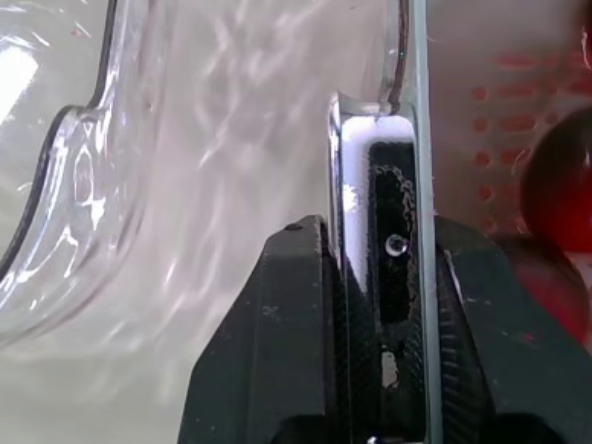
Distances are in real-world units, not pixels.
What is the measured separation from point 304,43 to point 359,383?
4.01 inches

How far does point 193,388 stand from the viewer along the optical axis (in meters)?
0.063

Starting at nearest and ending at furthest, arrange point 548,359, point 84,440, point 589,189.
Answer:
point 548,359, point 589,189, point 84,440

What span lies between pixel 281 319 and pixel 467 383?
0.021 m

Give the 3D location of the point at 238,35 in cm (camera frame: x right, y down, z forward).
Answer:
(-1.5, -4.8, 15.3)

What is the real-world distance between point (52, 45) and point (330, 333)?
125 millimetres

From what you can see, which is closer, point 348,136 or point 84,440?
point 348,136

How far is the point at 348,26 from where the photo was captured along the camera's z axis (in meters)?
0.153

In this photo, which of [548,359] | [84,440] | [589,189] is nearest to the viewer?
[548,359]

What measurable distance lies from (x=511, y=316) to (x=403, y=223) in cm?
1.7

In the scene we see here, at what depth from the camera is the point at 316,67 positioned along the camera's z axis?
6.01 inches

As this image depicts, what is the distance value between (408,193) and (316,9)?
94 mm

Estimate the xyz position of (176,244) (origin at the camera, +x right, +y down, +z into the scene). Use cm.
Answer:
(-3.0, 0.5, 15.3)

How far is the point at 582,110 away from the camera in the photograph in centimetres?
13.0

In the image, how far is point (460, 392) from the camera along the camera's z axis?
6.6 centimetres

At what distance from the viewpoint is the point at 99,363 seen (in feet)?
0.501

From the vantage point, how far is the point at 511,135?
13.5cm

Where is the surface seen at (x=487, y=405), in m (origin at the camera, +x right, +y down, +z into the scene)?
(0.018, 0.018, 0.059)

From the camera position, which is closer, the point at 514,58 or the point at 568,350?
the point at 568,350

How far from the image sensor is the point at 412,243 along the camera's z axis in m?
0.075

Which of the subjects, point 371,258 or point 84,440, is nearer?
point 371,258

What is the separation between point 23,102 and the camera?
0.154m
